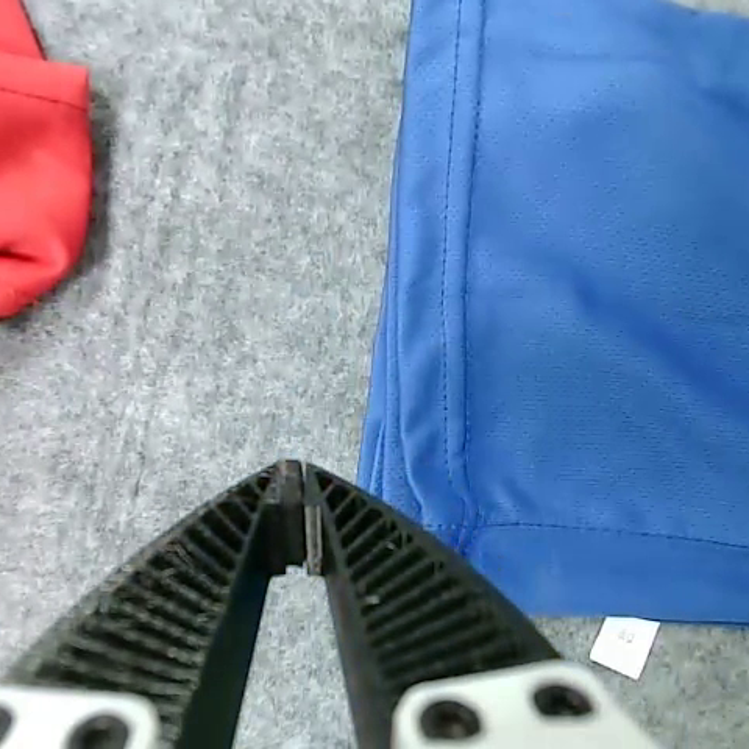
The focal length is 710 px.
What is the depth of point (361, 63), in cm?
18.9
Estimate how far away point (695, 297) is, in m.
0.184
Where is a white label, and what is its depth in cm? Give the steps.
Pixel: (623, 643)
Edge pixels: (613, 669), (633, 618)
Span in the image = sqrt((633 - 613)**2 + (669 - 618)**2) = 55 px
Physical span ~ 1.5 cm
Depth = focal length * physical span / span in the image = 710 * 1.5 / 55 = 19.4 cm
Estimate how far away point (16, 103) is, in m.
0.166
